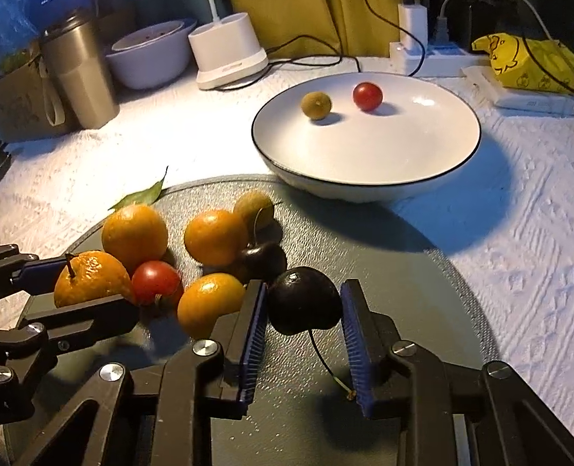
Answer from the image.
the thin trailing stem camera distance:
6 inches.
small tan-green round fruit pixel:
[254, 206]
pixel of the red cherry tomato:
[157, 282]
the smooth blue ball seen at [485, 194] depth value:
No smooth blue ball in view.
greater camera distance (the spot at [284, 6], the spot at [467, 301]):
The spot at [284, 6].
